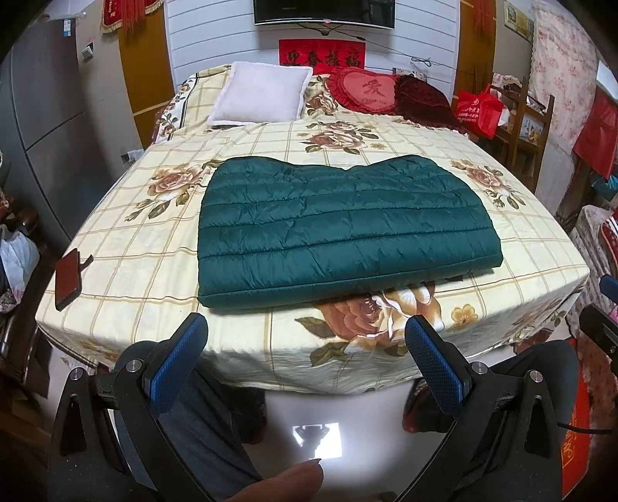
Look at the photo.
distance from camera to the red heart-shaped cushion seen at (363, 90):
1.046m
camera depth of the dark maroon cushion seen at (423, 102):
1.080m
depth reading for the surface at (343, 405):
0.566m
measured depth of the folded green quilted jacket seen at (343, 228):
0.274m
